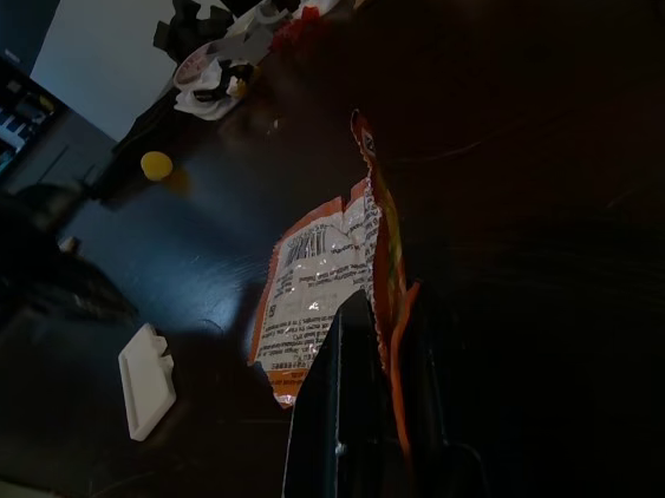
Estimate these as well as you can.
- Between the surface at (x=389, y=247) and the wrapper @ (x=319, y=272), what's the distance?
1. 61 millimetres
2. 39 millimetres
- 2
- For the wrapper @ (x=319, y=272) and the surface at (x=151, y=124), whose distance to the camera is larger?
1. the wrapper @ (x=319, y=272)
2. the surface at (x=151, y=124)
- 2
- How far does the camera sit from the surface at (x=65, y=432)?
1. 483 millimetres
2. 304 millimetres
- 2
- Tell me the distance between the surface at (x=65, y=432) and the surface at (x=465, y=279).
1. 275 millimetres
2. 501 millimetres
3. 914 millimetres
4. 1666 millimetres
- 1
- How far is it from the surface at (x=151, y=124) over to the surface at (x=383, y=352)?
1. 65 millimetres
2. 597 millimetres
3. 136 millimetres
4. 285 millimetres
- 2
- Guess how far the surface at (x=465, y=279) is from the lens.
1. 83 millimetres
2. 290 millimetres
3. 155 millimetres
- 3
